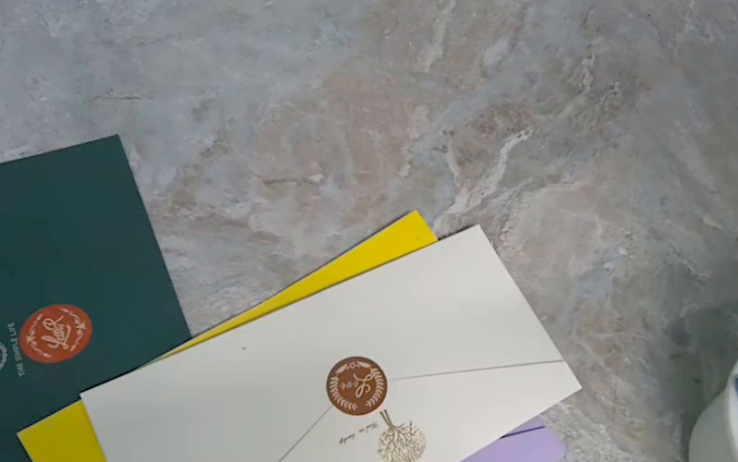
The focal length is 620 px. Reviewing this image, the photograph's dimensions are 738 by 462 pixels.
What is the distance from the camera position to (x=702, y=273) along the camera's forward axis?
36.8 cm

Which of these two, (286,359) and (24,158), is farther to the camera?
(24,158)

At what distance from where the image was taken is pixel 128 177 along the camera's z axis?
1.251 ft

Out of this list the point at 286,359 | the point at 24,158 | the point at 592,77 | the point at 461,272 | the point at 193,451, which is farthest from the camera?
the point at 592,77

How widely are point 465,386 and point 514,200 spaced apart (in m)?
0.13

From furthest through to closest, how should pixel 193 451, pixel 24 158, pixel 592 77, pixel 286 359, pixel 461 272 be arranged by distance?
pixel 592 77
pixel 24 158
pixel 461 272
pixel 286 359
pixel 193 451

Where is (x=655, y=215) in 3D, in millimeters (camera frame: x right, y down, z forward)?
(189, -10, 392)

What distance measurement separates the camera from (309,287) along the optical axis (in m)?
0.35

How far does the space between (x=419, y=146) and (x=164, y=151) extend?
14.9 cm

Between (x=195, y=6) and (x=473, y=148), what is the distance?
20.4 centimetres

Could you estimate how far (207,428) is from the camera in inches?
11.90

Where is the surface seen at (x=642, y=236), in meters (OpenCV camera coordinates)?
(0.176, 0.003, 0.381)

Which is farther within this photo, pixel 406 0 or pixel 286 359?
pixel 406 0

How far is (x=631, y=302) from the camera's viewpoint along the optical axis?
1.159 feet

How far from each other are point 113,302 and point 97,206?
2.27 inches

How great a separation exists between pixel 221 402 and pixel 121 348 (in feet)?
0.18

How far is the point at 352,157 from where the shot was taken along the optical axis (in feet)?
1.32

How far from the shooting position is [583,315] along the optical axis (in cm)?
34.6

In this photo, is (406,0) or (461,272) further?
(406,0)

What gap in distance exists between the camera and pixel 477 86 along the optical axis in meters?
0.44

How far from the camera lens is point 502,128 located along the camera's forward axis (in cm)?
42.3

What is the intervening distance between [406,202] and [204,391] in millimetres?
153

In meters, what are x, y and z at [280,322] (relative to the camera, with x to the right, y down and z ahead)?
(-0.044, 0.046, 0.331)
